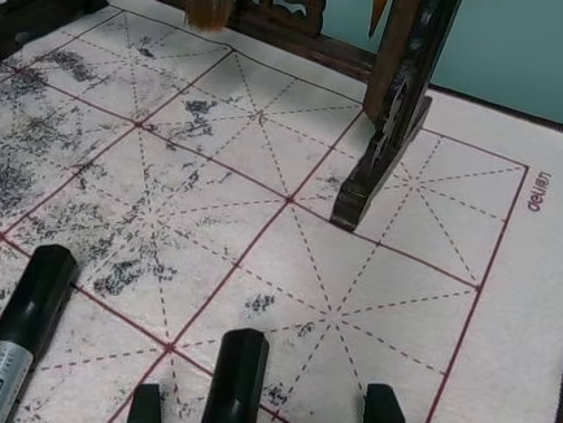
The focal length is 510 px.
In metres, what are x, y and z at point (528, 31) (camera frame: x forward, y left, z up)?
(0.322, -0.147, 0.107)

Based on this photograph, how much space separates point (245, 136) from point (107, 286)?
0.399 ft

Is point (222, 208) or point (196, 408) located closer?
point (196, 408)

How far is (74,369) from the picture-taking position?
0.633 ft

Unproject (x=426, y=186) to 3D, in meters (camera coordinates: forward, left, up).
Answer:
(0.282, -0.077, 0.013)

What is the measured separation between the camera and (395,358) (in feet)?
0.690

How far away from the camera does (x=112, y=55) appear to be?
0.337 m

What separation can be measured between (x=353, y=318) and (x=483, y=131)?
161 mm

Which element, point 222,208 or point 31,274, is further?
point 222,208

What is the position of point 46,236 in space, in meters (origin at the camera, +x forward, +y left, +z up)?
(0.234, 0.112, -0.012)

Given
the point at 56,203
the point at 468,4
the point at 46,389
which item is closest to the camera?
the point at 46,389

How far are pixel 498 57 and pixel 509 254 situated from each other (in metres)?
0.148

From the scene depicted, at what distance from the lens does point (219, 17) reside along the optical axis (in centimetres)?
25.5

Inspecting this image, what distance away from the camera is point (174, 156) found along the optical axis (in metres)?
0.279

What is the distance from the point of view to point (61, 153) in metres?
0.271

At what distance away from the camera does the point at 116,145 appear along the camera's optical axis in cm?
27.9

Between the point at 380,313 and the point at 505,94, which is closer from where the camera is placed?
the point at 380,313

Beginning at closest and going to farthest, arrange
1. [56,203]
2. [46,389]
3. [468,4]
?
1. [46,389]
2. [56,203]
3. [468,4]

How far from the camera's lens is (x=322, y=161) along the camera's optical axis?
0.288 metres

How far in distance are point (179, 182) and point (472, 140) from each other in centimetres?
17.3

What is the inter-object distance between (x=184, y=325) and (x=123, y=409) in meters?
0.042

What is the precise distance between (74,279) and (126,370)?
0.170 ft

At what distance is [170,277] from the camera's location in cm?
22.7
